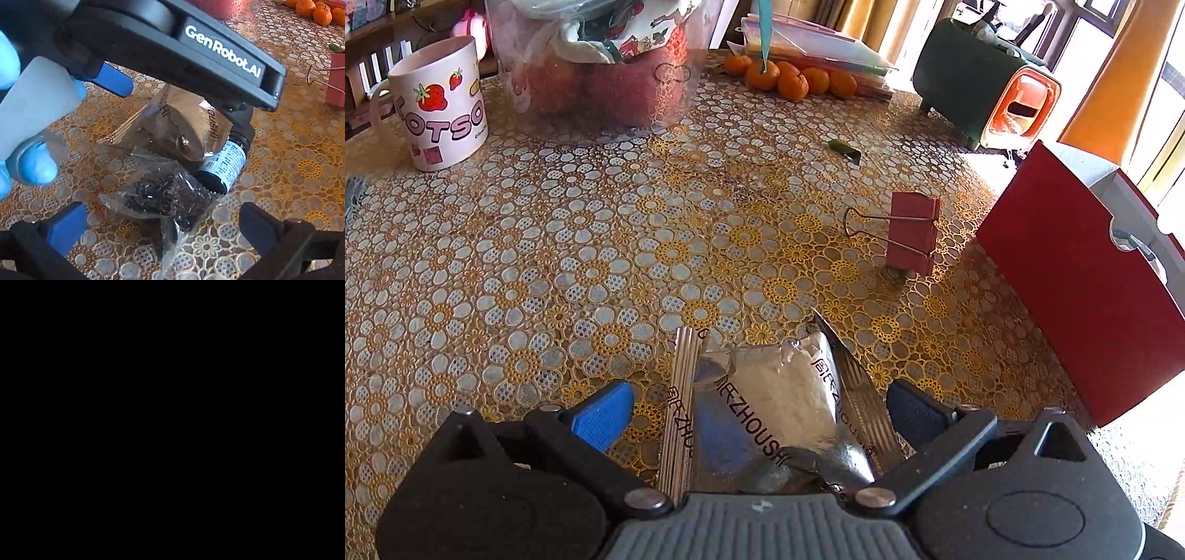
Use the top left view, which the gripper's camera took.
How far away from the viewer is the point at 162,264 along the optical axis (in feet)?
0.505

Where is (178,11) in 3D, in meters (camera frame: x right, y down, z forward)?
(0.002, -0.043, 0.088)

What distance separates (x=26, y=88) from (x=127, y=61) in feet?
0.144

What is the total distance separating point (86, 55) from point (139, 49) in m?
0.035

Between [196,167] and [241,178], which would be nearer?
[196,167]

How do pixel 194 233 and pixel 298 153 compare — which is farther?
pixel 298 153

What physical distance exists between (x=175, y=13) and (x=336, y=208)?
0.546 ft

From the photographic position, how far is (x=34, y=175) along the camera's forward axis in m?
0.108

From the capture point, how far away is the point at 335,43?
360 mm

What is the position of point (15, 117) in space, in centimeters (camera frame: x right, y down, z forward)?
(-6.5, -0.9, 10.6)

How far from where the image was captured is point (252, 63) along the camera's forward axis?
0.102 metres

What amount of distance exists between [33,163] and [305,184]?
17.5 centimetres

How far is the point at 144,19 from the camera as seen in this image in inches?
3.31

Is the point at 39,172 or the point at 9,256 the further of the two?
the point at 39,172

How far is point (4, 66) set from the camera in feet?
0.246

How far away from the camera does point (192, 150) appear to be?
17.5 cm

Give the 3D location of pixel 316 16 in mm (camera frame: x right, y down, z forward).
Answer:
(244, -208, 404)

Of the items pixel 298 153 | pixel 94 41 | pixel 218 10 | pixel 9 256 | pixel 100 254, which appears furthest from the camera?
pixel 218 10

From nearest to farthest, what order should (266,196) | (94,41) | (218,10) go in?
(94,41) → (266,196) → (218,10)

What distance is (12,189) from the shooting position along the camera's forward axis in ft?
0.644

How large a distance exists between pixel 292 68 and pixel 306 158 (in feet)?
0.469

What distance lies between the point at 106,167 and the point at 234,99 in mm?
125

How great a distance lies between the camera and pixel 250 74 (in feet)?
0.337
